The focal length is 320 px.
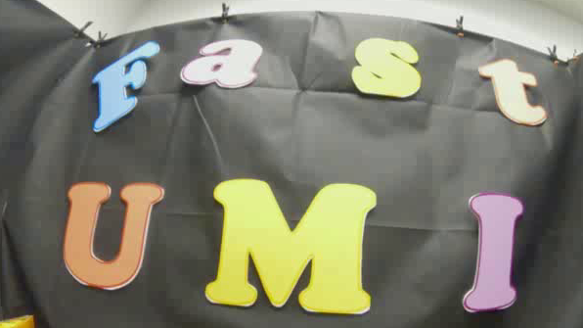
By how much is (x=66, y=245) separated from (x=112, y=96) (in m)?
0.464

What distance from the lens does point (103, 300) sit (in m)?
0.570

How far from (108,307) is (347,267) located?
22.37 inches

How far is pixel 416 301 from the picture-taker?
21.43 inches

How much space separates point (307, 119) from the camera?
2.472ft

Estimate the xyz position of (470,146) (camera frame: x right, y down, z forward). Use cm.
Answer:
(45.2, -7.8, 71.6)

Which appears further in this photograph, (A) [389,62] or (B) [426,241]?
(A) [389,62]

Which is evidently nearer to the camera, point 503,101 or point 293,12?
point 503,101

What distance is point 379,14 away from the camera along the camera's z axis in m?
0.955

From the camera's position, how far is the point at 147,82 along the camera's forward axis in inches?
31.60

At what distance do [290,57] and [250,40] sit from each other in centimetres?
14.5

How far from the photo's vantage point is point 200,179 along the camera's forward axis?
0.685 metres

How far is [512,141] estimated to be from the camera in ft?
2.337

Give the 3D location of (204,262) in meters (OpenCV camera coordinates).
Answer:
(-0.187, 0.226, 0.608)

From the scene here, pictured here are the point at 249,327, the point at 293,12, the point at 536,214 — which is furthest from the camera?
the point at 293,12

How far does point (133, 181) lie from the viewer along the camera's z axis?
2.257ft

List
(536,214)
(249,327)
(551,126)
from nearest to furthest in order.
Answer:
(249,327), (536,214), (551,126)

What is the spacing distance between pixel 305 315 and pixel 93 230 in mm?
555

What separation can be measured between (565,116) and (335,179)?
0.851 m

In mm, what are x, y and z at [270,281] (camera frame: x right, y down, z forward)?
(-46, 263, 581)

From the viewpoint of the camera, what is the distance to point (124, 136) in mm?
733

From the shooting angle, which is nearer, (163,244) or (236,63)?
(163,244)

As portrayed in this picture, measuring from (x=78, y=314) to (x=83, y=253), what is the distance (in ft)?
0.564
